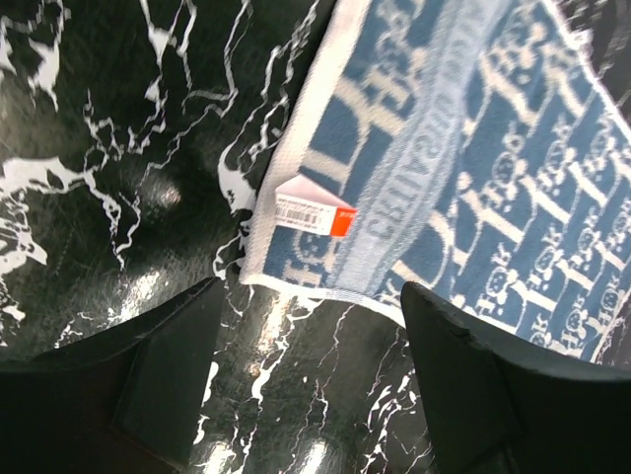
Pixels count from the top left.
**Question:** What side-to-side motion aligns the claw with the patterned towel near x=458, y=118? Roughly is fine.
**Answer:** 4 in to the right

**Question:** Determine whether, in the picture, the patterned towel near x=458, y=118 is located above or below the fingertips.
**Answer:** above

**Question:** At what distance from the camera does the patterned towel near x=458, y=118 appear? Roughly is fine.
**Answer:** 9 in

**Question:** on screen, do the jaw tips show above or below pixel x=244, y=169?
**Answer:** below

